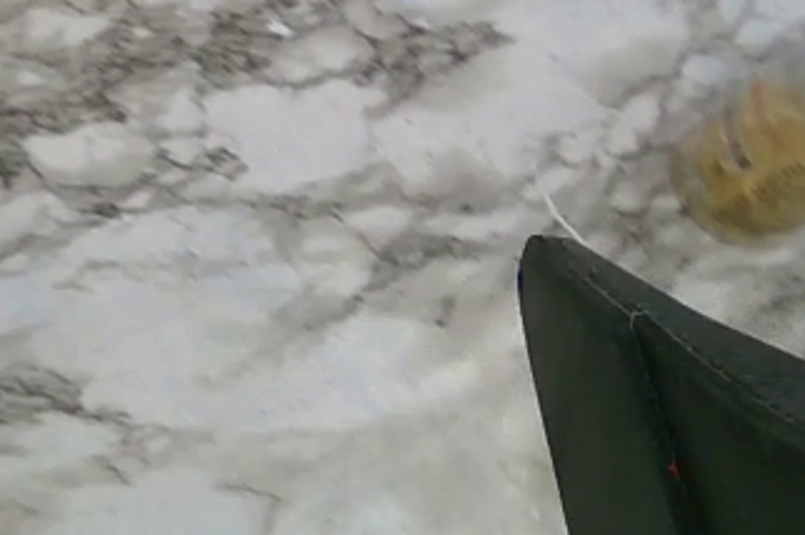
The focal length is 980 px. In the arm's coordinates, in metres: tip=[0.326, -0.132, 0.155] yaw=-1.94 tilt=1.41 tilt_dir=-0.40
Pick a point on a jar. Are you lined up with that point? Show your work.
Jar: pixel (798, 138)
Going straight down, the gripper lands at: (133, 460)
Offset right in the image ≈ 0.193 m
Offset up in the image ≈ 0.093 m
Image right, in the arm's axes = (cos(yaw), sin(yaw)) = (cos(-1.94), sin(-1.94)) = (-0.361, -0.933)
Image up, in the arm's axes = (-sin(yaw), cos(yaw)) = (0.933, -0.361)
Move = offset right · image right + offset up · image up = 0.193 · (-0.361, -0.933) + 0.093 · (0.933, -0.361) = (0.017, -0.214) m
Target = tip + move = (0.326, -0.132) + (0.017, -0.214) = (0.343, -0.346) m
Length of the move = √(0.017² + (-0.214)²) = 0.215 m
Lined up (within 0.02 m)? 0.215 ≥ 0.02, so no
